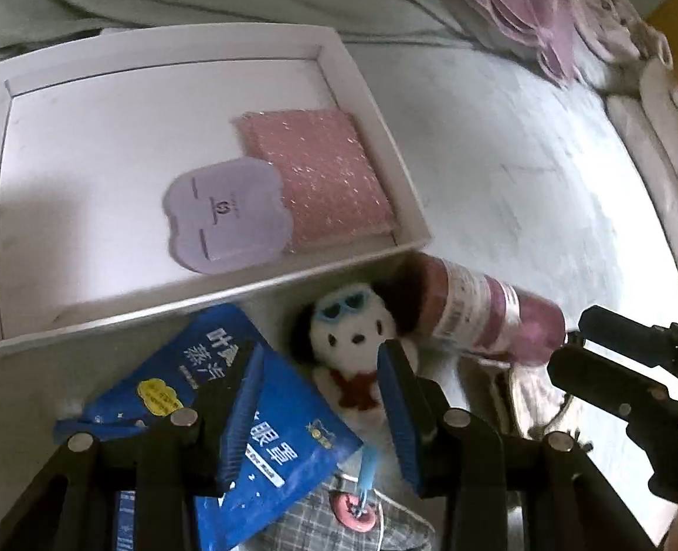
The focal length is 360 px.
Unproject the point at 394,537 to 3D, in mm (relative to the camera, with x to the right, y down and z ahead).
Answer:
(31, 136, 149)

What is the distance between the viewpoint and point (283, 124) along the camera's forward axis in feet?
0.718

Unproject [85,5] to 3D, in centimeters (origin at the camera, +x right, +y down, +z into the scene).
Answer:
(-19.0, -20.4, 16.3)

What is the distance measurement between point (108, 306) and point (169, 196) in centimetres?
7.5

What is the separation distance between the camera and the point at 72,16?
165mm

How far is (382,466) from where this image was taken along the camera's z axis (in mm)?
196

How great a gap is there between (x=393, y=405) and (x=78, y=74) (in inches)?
11.19

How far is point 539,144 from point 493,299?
300 mm

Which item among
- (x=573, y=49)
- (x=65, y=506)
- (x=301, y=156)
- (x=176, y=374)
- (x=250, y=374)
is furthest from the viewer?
(x=573, y=49)

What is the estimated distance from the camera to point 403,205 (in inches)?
8.80

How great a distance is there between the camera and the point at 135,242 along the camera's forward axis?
0.179 meters

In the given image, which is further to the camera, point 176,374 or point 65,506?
point 176,374

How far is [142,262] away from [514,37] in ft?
1.573

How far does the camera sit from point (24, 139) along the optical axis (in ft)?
0.524

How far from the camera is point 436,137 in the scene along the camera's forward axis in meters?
0.303

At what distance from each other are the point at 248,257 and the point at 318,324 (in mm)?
49

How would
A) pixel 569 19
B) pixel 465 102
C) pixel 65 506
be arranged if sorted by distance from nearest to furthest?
pixel 65 506
pixel 465 102
pixel 569 19

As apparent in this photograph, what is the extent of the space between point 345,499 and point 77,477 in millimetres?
133

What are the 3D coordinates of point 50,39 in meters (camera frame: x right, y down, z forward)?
(-0.224, -0.183, 0.165)

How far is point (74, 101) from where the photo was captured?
18.0 centimetres

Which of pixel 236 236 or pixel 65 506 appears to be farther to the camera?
pixel 236 236

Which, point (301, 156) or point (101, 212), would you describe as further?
point (301, 156)

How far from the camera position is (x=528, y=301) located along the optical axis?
8.59 inches
